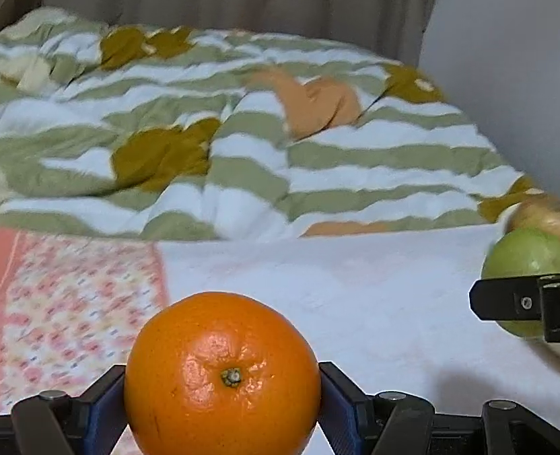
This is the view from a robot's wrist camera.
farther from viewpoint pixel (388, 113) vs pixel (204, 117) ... Pixel (388, 113).
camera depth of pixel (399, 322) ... 35 cm.
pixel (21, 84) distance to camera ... 87 cm.
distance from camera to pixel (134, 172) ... 71 cm.
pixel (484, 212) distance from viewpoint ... 71 cm.
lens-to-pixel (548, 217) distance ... 39 cm.
